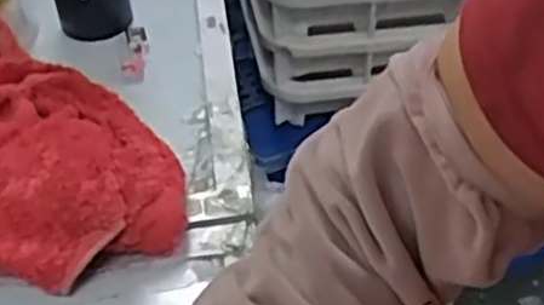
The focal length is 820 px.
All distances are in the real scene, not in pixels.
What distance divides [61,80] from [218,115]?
0.12 meters

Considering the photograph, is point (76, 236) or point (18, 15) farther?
point (18, 15)

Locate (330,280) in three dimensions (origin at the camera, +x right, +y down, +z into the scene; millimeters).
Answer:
(24, 53, 338)

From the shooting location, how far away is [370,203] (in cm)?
33.2

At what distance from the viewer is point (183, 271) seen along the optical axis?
1.692ft

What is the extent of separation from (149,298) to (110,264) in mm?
37

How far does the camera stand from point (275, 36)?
2.825 feet

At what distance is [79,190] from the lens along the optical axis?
1.630 ft

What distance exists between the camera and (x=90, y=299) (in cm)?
50.1

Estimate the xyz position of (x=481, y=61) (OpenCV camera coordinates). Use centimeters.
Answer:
(7.3, -3.2, 28.7)

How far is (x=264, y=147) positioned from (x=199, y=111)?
0.32m

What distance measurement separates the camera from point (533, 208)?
31.7 centimetres

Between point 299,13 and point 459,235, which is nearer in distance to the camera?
point 459,235

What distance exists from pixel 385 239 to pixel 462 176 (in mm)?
45

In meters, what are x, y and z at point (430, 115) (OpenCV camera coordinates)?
(0.060, -0.014, 0.310)

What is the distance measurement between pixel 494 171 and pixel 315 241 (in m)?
0.08

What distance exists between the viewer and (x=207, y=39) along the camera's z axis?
0.70 meters

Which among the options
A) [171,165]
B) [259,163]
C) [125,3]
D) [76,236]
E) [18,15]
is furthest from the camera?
[259,163]

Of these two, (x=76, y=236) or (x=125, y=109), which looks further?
(x=125, y=109)

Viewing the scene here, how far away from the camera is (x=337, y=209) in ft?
1.13

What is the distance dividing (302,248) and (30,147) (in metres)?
0.26

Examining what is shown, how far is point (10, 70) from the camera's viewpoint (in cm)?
60.8

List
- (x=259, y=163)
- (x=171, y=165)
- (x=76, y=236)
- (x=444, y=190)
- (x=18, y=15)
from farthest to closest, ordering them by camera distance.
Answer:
(x=259, y=163) → (x=18, y=15) → (x=171, y=165) → (x=76, y=236) → (x=444, y=190)
